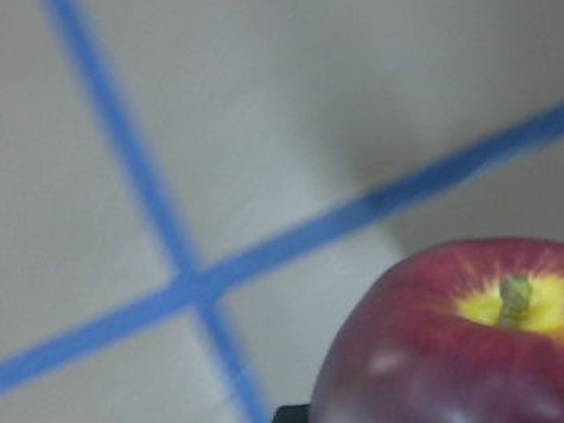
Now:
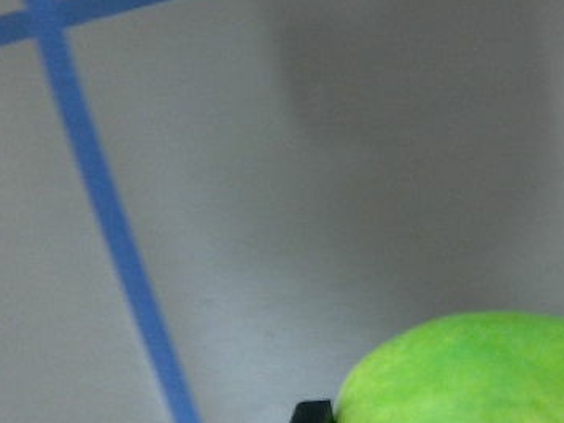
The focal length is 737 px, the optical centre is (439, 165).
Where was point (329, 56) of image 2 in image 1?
out of view
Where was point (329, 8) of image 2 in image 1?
out of view
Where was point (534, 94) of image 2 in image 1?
out of view
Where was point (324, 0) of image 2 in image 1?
out of view
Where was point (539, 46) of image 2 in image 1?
out of view
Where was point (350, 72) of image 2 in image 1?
out of view
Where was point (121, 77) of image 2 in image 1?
out of view
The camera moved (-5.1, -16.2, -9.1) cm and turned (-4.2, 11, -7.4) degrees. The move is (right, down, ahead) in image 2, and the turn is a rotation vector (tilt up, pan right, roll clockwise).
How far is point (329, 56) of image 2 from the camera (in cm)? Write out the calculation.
In image 1: out of view, so can't triangulate
Depth ~ 27.0 cm
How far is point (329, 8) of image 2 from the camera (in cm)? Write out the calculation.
In image 1: out of view, so can't triangulate
Depth ~ 26.6 cm
